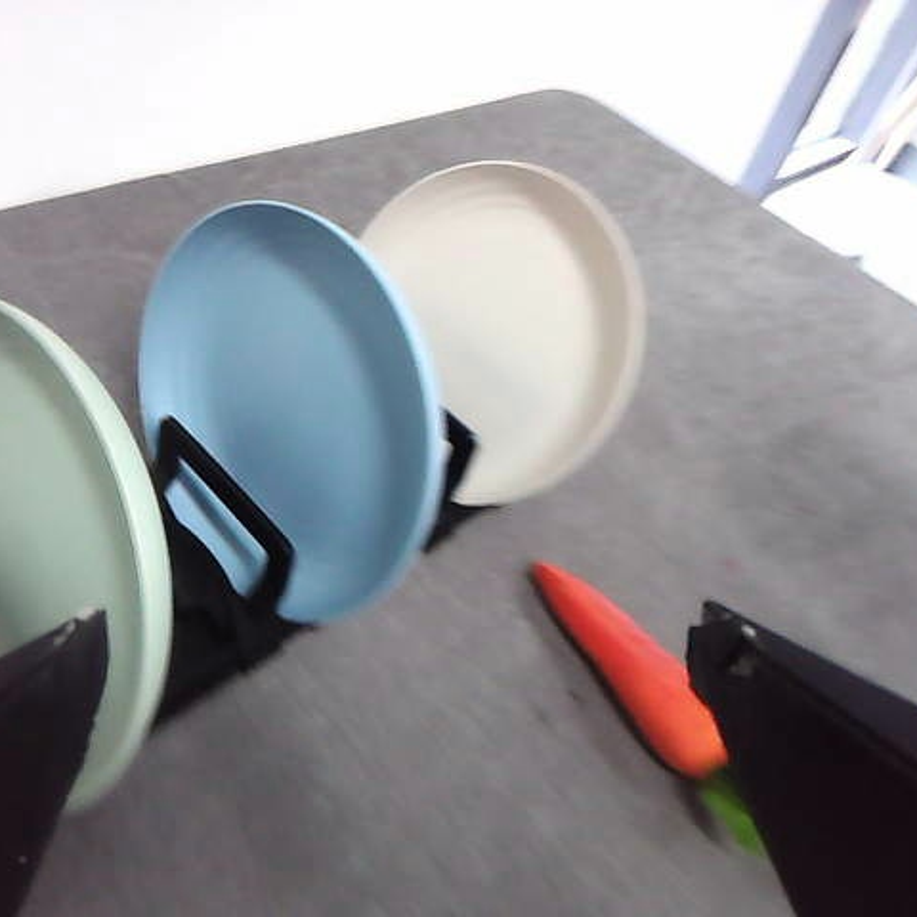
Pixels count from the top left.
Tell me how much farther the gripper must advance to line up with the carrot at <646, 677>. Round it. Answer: The approach depth from the fingertips to the carrot at <646, 677> is about 27 cm.
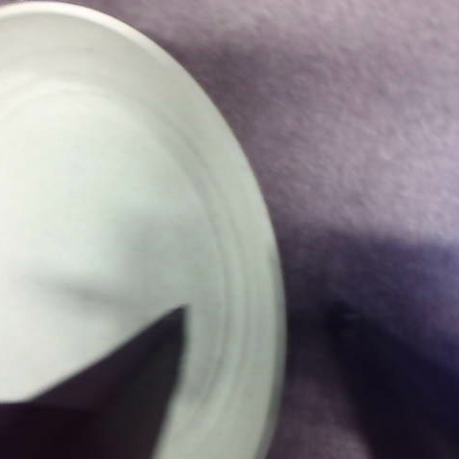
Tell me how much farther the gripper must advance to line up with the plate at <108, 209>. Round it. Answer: The approach depth from the fingertips to the plate at <108, 209> is about 5 cm.
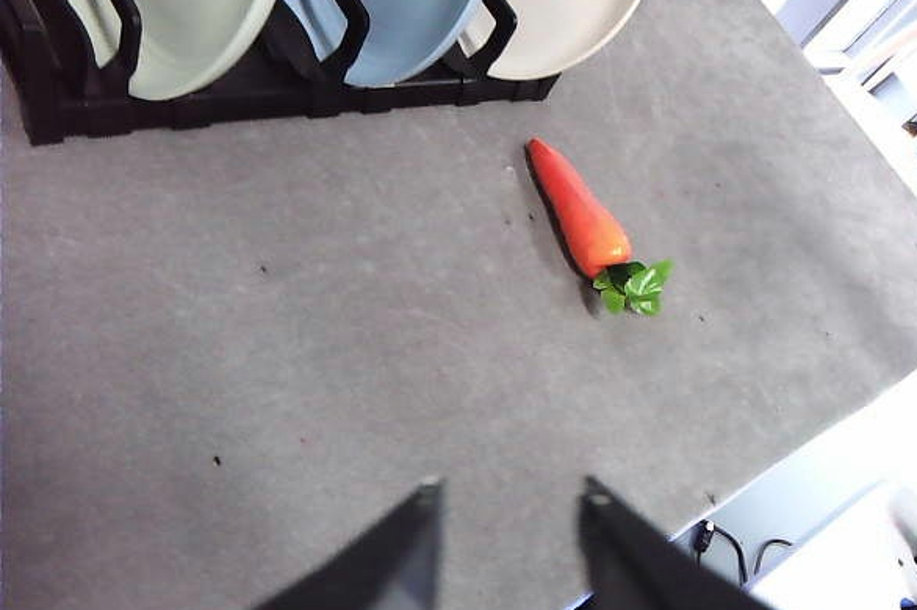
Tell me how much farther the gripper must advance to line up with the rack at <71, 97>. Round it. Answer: The approach depth from the fingertips to the rack at <71, 97> is about 30 cm.
